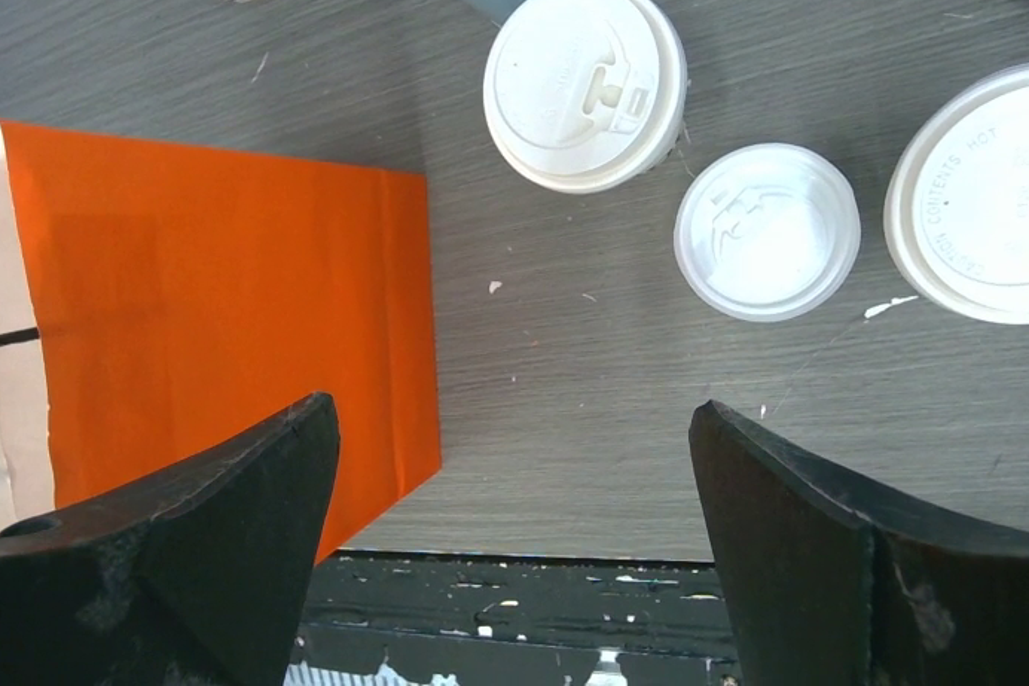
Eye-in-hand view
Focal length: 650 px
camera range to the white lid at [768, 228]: 343 mm
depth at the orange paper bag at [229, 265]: 278 mm
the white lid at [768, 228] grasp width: 92 mm
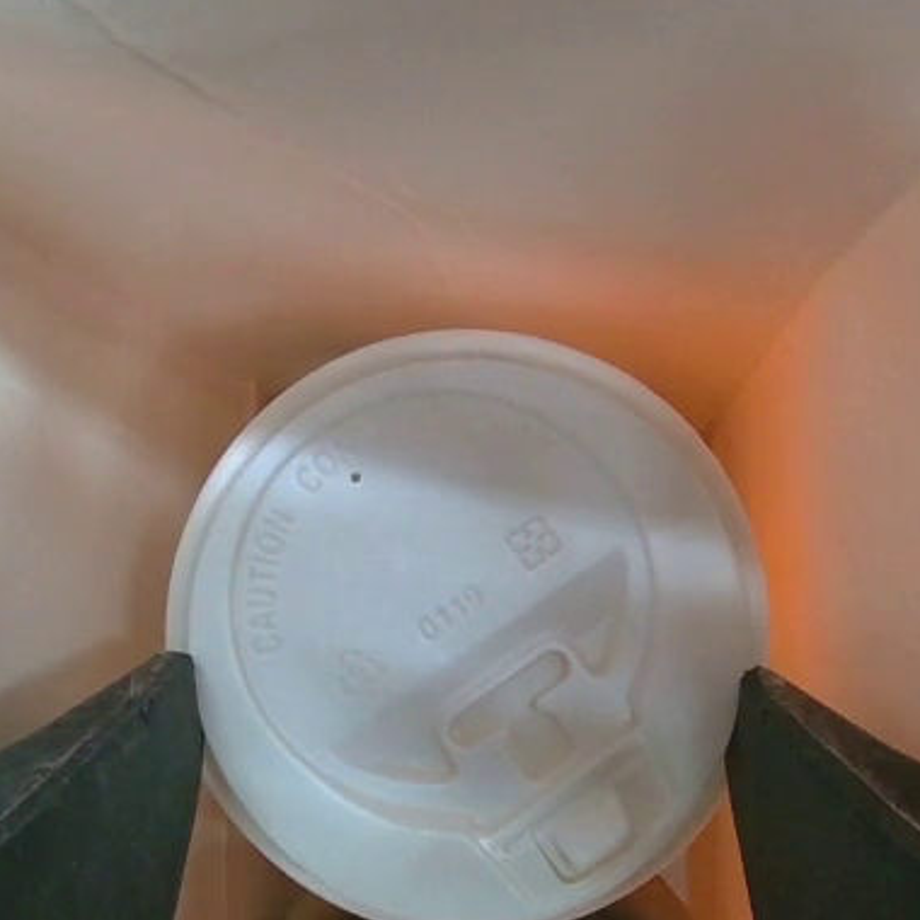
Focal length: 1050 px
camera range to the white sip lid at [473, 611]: 135 mm
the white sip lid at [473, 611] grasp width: 74 mm
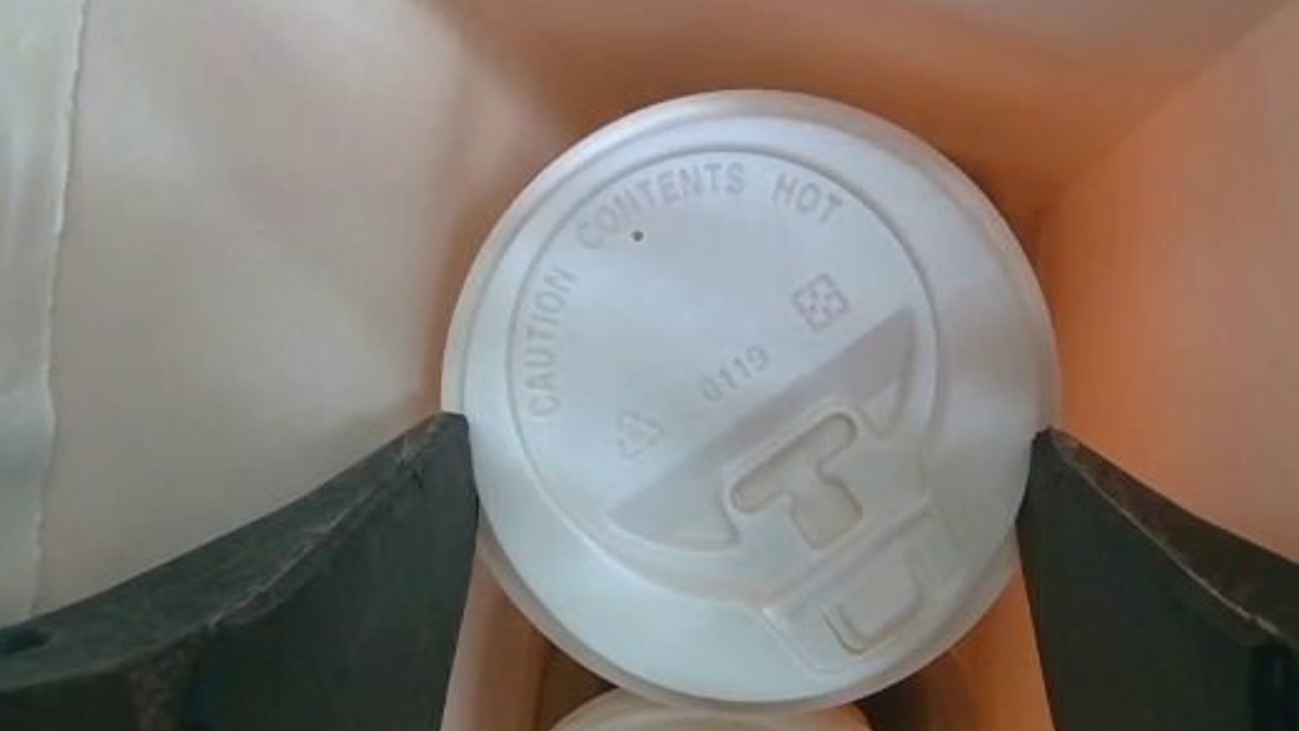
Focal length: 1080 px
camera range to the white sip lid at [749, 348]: 141 mm
